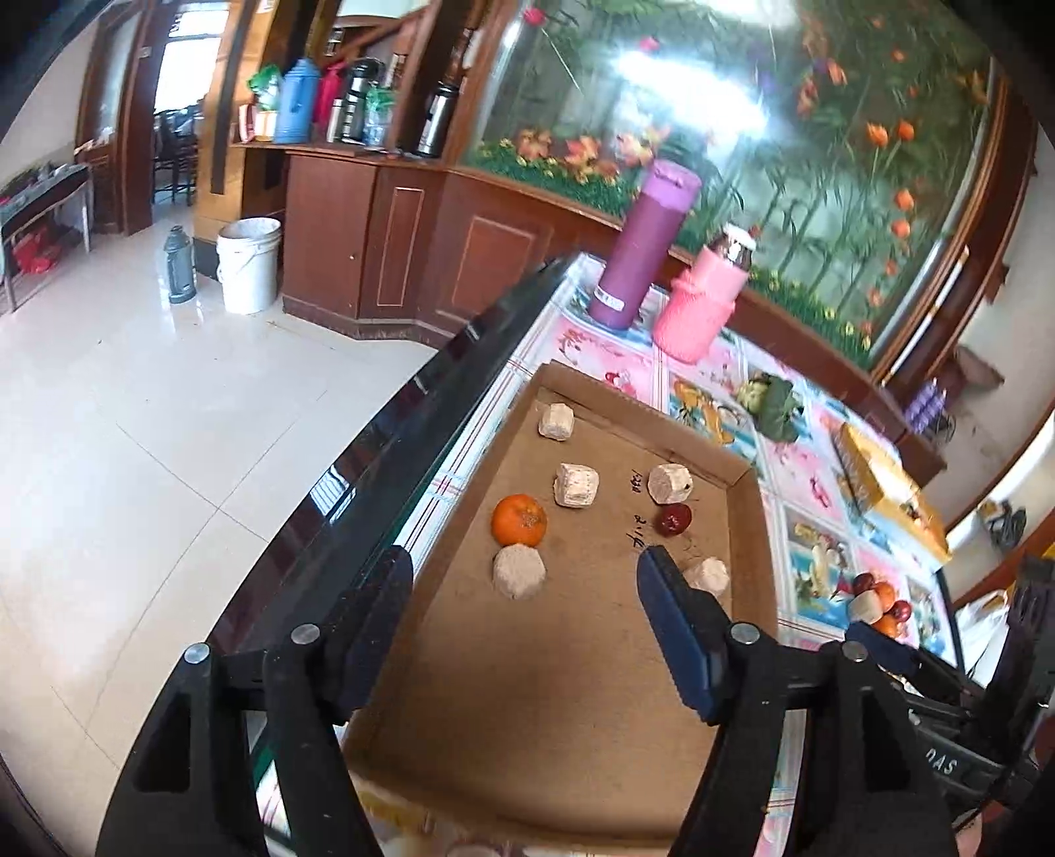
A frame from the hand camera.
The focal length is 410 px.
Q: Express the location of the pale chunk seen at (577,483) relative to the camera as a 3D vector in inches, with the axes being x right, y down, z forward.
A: (1.3, 1.0, 9.8)
